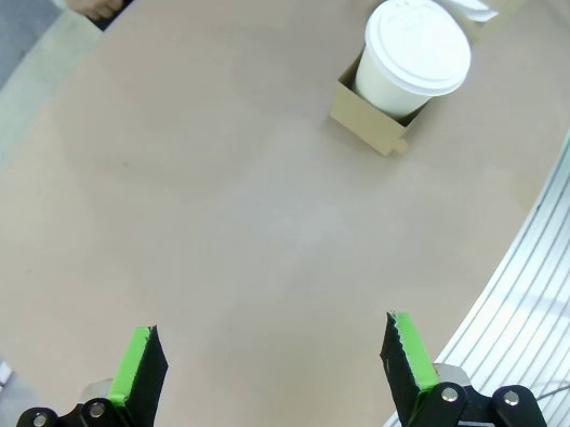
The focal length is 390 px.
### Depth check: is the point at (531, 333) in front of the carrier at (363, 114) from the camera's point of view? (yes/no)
no

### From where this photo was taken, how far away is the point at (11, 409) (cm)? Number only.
127.1

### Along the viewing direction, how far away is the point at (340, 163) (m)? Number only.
0.446

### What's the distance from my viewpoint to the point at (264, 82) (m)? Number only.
0.461

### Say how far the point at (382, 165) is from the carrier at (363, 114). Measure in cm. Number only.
7.9

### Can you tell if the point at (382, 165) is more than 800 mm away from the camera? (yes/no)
no

